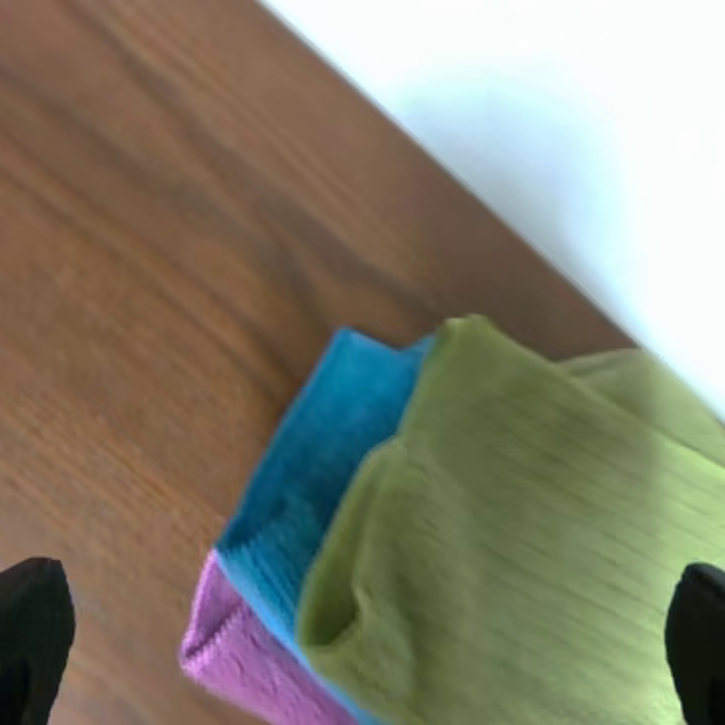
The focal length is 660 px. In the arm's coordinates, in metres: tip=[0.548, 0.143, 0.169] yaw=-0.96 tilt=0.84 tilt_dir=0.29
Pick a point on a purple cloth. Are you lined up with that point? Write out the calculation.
Purple cloth: pixel (234, 661)
Where the gripper would land if lowered vertically: (236, 590)
Error right in the picture ≈ 0.007 m
Error up in the picture ≈ -0.023 m
Picture right, in the arm's axes = (cos(yaw), sin(yaw)) = (cos(-0.96), sin(-0.96)) = (0.574, -0.819)
Picture up, in the arm's axes = (-sin(yaw), cos(yaw)) = (0.819, 0.574)
Move = error right × picture right + error up × picture up = 0.007 × (0.574, -0.819) + (-0.023) × (0.819, 0.574) = (-0.015, -0.019) m
New position = tip + move = (0.548, 0.143) + (-0.015, -0.019) = (0.533, 0.124) m
Distance to move = √((-0.015)² + (-0.019)²) = 0.024 m
Lined up (within 0.02 m)? 0.024 ≥ 0.02, so no
